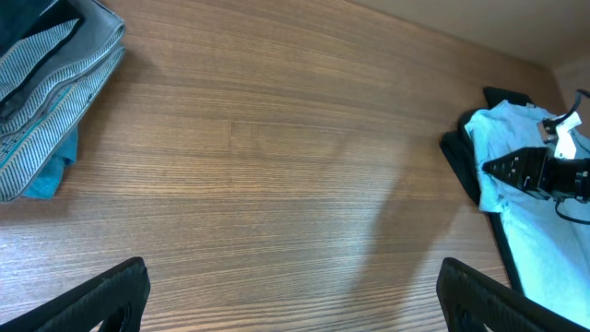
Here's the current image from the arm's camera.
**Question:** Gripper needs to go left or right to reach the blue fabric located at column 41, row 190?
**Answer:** left

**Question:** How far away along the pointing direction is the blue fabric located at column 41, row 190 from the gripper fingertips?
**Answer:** 164 mm

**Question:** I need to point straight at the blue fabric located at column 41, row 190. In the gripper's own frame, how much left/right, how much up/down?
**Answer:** 234 mm to the left, 67 mm down

